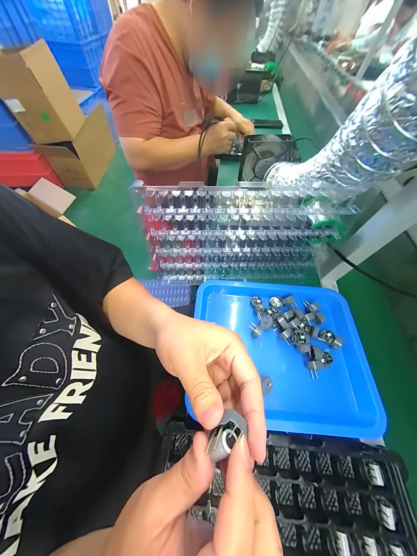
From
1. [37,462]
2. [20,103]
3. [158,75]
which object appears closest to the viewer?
[37,462]

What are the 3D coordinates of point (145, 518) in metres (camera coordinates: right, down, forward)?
(-0.040, 0.152, 0.112)

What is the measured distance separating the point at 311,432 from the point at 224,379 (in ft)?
0.718

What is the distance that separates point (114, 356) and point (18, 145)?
2.086 m

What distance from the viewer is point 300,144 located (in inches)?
80.32

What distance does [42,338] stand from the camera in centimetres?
18.3

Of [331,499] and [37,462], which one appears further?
[331,499]

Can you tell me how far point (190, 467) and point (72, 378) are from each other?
0.169 metres

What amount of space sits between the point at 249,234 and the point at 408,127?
0.698ft

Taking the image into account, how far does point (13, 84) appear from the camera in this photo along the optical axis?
1.148 metres

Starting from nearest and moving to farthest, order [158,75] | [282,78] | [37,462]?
[37,462] < [158,75] < [282,78]

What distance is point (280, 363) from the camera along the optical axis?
359mm

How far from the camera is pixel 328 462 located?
0.938 ft

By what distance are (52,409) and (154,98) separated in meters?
0.733

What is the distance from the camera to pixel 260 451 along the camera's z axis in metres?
0.118

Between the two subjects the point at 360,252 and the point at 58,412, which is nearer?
the point at 58,412

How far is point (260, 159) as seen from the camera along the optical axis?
572mm

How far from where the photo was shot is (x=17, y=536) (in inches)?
6.63

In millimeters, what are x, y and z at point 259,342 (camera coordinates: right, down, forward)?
(109, 139, 377)

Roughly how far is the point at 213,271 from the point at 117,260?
0.208 meters

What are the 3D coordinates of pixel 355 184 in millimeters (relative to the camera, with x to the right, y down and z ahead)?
(246, -156, 295)

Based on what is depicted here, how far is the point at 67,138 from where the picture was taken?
1.392 metres

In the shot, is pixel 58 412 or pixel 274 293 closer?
pixel 58 412
